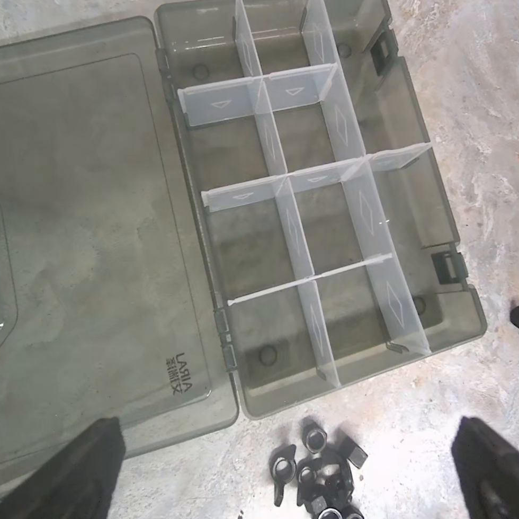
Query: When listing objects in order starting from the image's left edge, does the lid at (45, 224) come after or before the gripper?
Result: Before
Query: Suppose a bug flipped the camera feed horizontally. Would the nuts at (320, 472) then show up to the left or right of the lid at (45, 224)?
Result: Left
